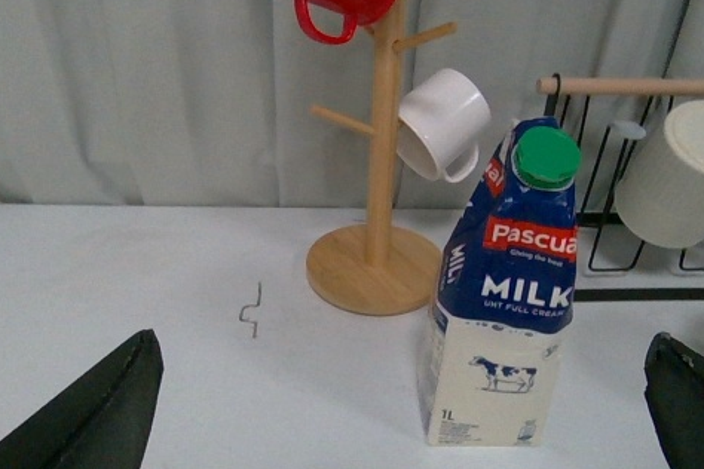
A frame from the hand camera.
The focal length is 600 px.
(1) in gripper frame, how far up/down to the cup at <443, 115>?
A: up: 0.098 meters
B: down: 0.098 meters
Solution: B
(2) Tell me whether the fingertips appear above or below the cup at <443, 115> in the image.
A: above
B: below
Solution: B
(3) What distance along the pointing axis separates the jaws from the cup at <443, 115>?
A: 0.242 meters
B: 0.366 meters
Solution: B
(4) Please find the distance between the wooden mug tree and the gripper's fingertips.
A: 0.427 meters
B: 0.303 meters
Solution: A
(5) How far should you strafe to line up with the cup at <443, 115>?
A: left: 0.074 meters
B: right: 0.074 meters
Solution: B
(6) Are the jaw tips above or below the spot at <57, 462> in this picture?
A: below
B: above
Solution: B
